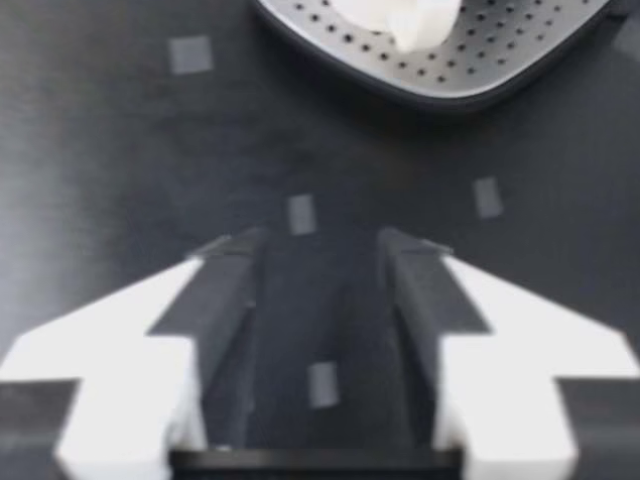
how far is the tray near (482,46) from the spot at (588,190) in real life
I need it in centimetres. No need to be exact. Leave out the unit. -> 9
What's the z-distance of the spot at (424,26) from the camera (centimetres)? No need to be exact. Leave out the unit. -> 24
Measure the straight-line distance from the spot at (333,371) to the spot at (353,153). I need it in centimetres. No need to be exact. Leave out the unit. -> 10
